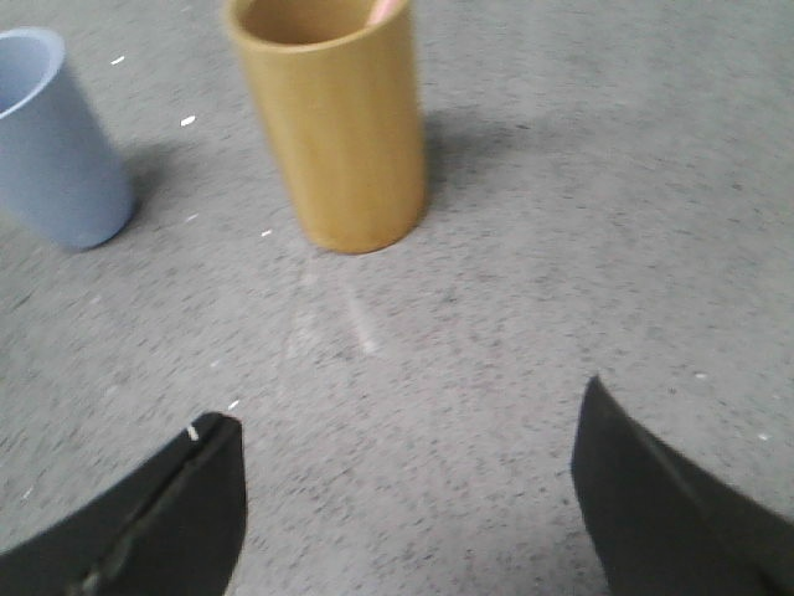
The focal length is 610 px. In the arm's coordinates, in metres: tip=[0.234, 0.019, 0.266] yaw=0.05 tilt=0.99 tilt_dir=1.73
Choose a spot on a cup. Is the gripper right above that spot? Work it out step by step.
Cup: pixel (331, 77)
Spot straight below the gripper: (474, 595)
Offset right in the picture ≈ -0.033 m
Offset up in the picture ≈ 0.174 m
Picture right, in the arm's axes = (cos(yaw), sin(yaw)) = (cos(0.05), sin(0.05)) = (0.999, 0.050)
Picture up, in the arm's axes = (-sin(yaw), cos(yaw)) = (-0.050, 0.999)
Move = offset right * picture right + offset up * picture up = -0.033 * (0.999, 0.050) + 0.174 * (-0.050, 0.999) = (-0.042, 0.172) m
New position = tip + move = (0.234, 0.019) + (-0.042, 0.172) = (0.192, 0.191) m
Length of the move = sqrt((-0.042)^2 + 0.172^2) = 0.177 m
Lined up (within 0.02 m)? 0.177 >= 0.02, so no
